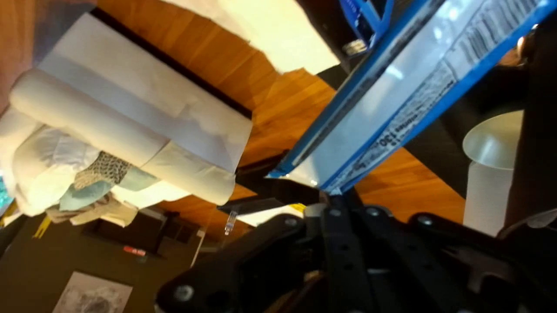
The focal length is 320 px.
(1) does the point at x=403, y=191 sit closer to the lens than the point at x=119, y=84 does
Write 1 for yes and 0 for no.
Solution: 0
(2) Along the viewing direction, how far away is the point at x=61, y=231 (metres)?
Solution: The z-distance from the camera to the point at x=61, y=231 is 4.36 metres.
(3) What's the camera depth reading for the point at x=17, y=241 (metres)?
Solution: The point at x=17, y=241 appears at a camera distance of 4.05 metres.
